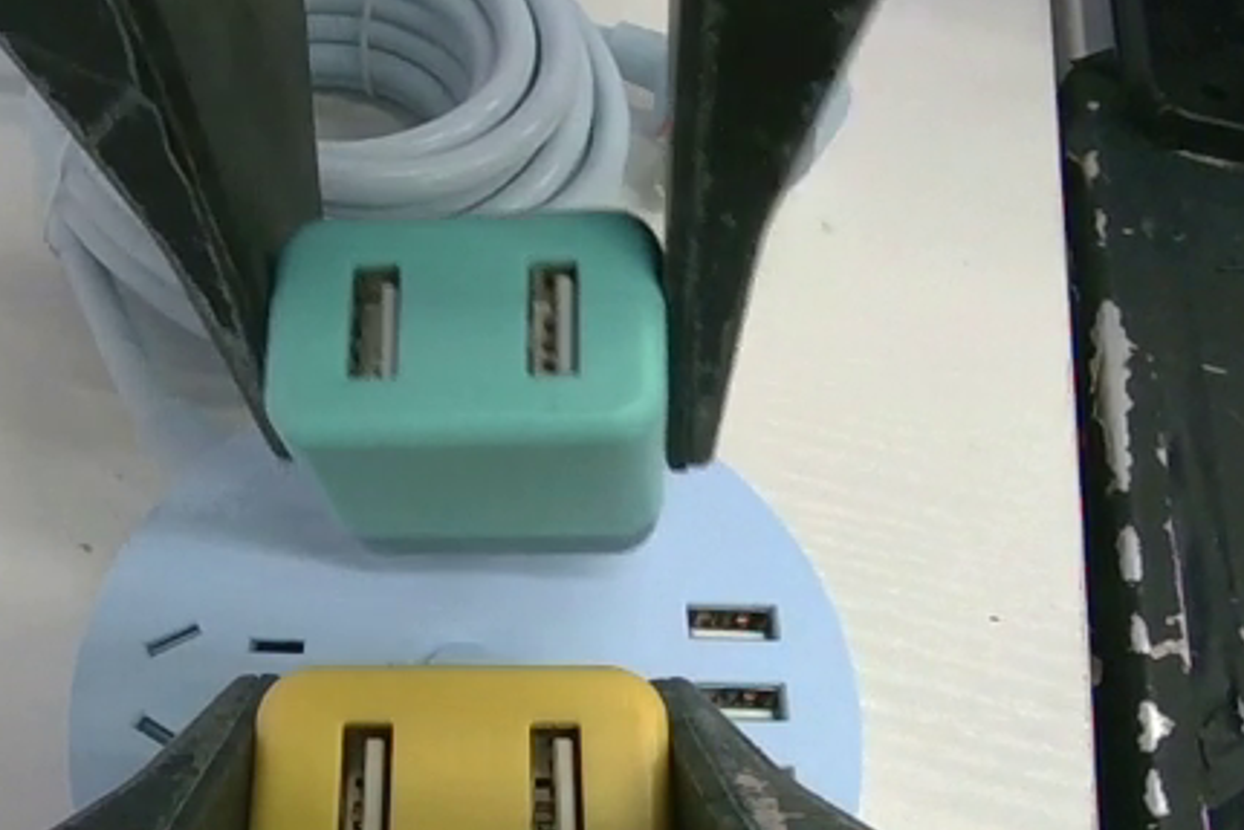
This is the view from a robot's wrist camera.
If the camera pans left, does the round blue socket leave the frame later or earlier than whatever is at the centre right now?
later
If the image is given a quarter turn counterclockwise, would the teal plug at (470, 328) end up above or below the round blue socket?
above
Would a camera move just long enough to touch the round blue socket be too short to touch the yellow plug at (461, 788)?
no
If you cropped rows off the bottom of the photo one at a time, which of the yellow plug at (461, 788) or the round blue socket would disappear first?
the yellow plug
